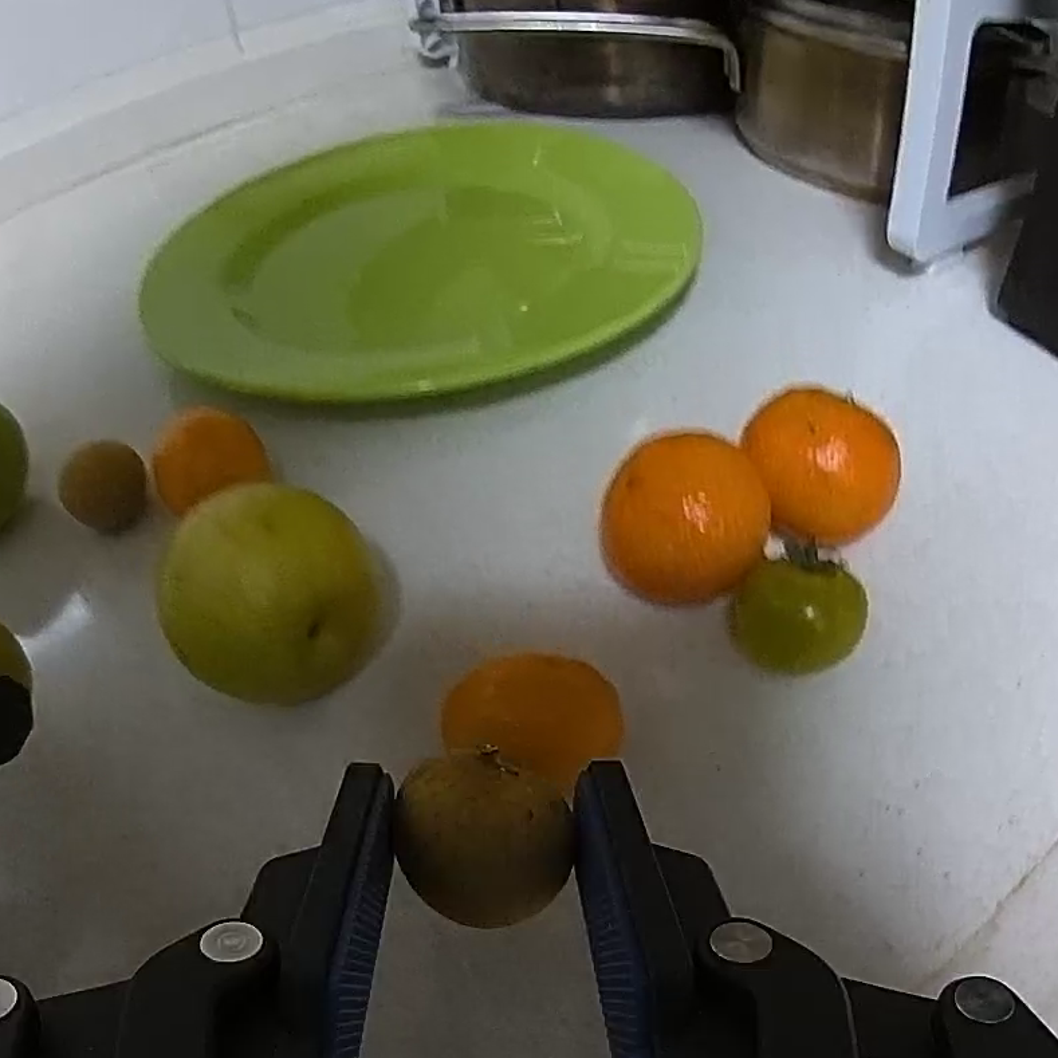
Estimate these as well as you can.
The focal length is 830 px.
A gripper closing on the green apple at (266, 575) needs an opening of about 48 mm.
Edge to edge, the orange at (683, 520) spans 38 mm.
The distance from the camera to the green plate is 311 mm.
